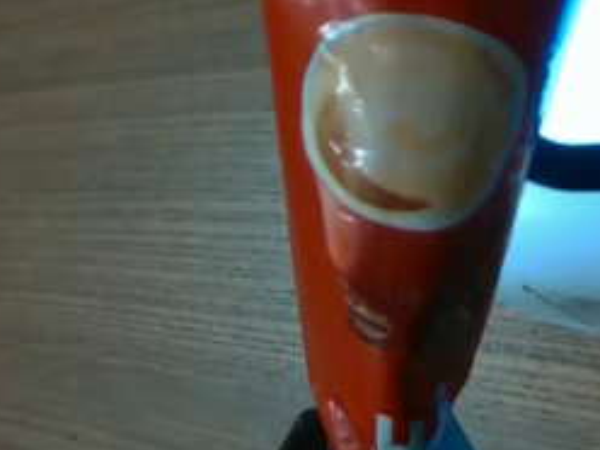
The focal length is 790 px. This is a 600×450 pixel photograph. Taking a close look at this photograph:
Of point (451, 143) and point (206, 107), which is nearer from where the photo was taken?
point (451, 143)

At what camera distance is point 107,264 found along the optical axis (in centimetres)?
26.7

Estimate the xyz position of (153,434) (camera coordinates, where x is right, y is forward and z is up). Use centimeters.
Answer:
(-4.3, 24.7, -6.2)

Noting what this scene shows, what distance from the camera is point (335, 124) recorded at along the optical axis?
62 mm

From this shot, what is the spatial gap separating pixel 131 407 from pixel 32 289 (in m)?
0.065

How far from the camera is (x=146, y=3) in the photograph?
0.268 m

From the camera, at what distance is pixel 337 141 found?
0.204ft

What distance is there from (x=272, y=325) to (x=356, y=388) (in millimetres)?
153

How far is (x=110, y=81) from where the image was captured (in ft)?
0.906

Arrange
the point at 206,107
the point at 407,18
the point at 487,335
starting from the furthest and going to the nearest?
the point at 206,107
the point at 487,335
the point at 407,18

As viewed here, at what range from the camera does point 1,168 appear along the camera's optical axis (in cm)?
31.0

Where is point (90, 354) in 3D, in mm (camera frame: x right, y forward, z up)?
(-67, 269, -42)

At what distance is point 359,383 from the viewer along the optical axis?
7.2cm

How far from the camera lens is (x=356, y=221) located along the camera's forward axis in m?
0.064

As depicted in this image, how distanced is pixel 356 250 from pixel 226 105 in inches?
7.17

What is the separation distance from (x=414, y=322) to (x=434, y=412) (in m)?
0.011

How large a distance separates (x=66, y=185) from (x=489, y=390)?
17.0 cm

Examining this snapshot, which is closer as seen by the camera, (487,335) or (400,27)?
(400,27)

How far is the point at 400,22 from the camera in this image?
0.186 feet

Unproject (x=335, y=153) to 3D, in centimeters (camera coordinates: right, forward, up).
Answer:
(0.3, 6.3, 0.6)

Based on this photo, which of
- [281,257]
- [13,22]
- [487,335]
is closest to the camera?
[487,335]

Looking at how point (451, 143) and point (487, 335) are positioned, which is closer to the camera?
point (451, 143)

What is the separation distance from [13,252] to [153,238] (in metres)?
0.073
